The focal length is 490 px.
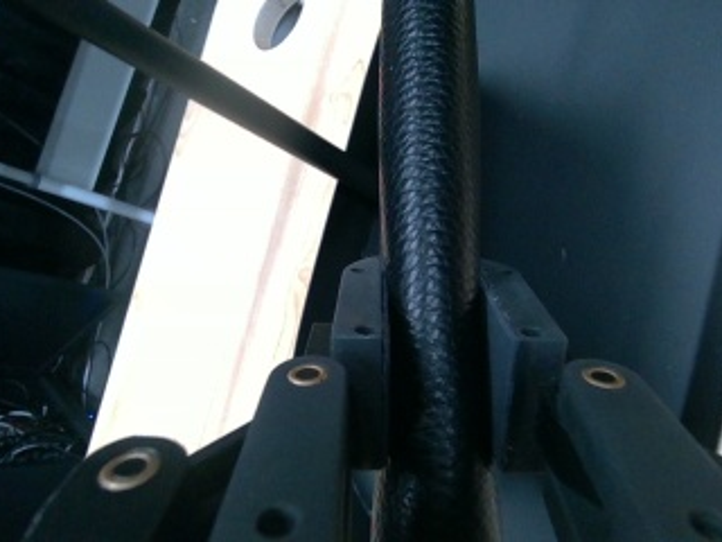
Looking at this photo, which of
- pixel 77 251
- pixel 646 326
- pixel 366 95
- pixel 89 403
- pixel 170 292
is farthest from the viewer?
pixel 77 251

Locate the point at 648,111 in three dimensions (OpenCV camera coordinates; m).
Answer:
(0.104, -0.058, 0.172)

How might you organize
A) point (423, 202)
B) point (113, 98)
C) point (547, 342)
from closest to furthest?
point (547, 342), point (423, 202), point (113, 98)

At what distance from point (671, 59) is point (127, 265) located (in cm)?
154.8

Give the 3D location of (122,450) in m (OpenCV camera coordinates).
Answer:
(-0.030, 0.023, 0.063)

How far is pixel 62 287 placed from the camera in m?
1.312

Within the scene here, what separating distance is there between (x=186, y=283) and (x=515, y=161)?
0.229m

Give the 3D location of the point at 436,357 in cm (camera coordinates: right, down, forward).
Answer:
(1.4, 1.6, 8.9)

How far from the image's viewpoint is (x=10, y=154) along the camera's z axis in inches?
51.93

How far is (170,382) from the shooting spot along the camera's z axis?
0.321 meters

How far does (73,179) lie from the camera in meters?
1.303

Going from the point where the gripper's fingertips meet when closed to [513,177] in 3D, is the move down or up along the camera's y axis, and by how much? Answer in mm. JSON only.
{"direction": "up", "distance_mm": 46}

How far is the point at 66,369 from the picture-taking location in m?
1.541

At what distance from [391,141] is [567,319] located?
0.108m

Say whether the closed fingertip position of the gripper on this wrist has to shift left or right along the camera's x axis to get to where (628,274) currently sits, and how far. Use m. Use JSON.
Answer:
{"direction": "right", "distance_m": 0.079}

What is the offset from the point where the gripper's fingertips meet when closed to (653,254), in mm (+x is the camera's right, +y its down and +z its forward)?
(85, -13, 49)

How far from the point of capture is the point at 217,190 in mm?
331

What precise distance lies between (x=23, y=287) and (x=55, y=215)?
333mm

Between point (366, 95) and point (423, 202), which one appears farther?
point (366, 95)

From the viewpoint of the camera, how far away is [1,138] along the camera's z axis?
1.304 metres

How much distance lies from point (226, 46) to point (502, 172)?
0.837 feet

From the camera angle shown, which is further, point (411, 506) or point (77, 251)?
point (77, 251)

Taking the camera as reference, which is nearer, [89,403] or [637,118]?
[637,118]

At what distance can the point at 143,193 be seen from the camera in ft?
5.082

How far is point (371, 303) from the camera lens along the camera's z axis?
0.296 feet

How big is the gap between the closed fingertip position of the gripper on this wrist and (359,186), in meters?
0.110

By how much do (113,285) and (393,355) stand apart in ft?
5.290
